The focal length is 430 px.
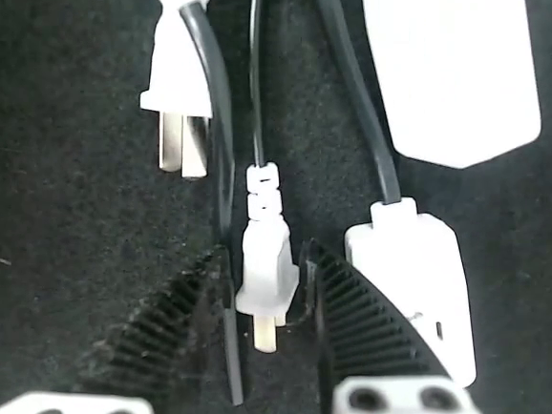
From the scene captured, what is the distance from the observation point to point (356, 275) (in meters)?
0.111

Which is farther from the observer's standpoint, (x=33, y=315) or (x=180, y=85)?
(x=33, y=315)

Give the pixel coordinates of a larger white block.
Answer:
(453,66)

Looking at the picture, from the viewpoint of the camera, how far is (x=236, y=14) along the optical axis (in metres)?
0.107

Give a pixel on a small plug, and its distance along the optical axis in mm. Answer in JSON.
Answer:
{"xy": [269, 266], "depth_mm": 117}

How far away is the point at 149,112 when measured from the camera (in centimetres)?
11.6

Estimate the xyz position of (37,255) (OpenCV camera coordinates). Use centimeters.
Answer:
(-7.3, 1.5, 13.2)

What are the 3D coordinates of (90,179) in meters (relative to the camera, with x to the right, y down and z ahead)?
(-0.053, -0.008, 0.123)

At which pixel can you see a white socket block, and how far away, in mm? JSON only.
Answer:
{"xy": [414, 257], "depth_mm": 118}

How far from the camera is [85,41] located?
109 mm

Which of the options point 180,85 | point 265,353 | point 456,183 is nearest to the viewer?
point 180,85

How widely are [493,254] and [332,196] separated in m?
0.054

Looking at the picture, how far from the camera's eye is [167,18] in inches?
3.84

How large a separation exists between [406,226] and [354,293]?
0.027m

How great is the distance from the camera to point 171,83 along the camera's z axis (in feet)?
0.334

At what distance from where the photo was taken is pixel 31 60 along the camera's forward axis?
11.0 cm

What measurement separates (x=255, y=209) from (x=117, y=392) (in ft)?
0.183

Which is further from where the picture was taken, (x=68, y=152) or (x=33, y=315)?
(x=33, y=315)

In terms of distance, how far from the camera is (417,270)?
0.387 feet
